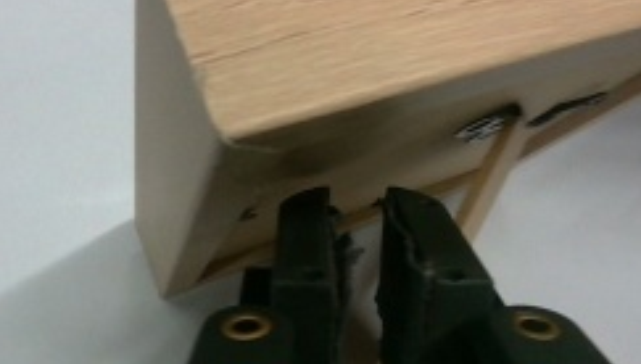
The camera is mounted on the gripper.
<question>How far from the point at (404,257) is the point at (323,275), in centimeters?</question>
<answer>I'd say 1.5 cm.</answer>
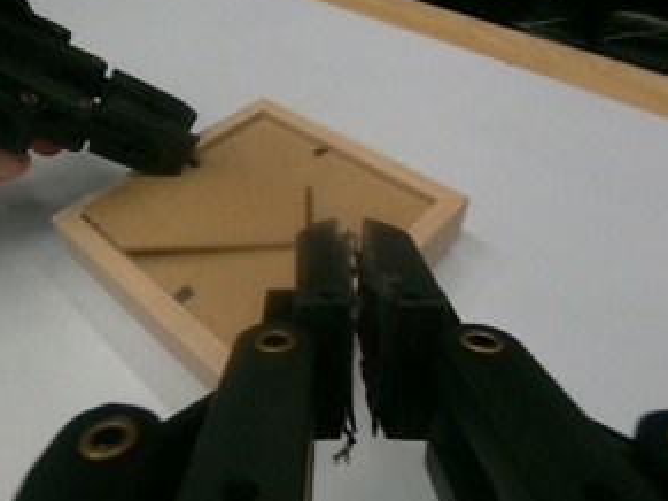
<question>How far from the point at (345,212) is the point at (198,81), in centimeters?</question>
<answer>I'd say 18.2 cm.</answer>
